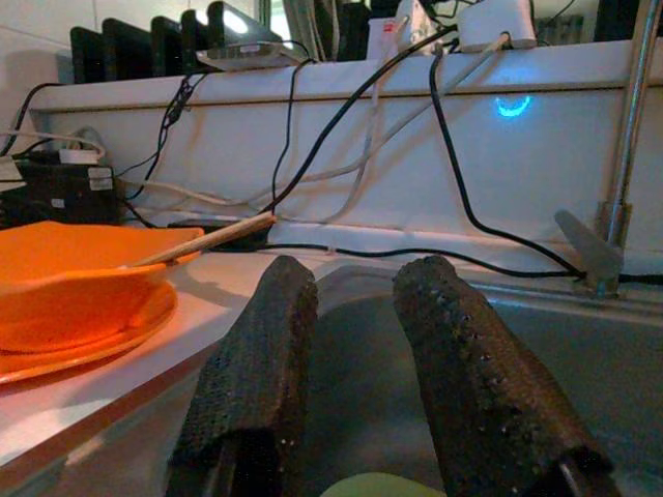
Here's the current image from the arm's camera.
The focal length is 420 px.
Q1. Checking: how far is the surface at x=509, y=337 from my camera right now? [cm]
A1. Approximately 6.9 centimetres.

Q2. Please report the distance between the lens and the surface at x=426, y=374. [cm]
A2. That's 8.1 centimetres.

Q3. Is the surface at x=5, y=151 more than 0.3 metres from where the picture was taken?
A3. yes

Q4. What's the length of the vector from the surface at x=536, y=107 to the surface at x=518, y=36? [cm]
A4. It's about 7.5 centimetres.

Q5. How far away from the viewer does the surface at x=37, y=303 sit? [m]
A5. About 0.215 metres.

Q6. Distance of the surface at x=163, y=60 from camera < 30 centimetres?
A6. no

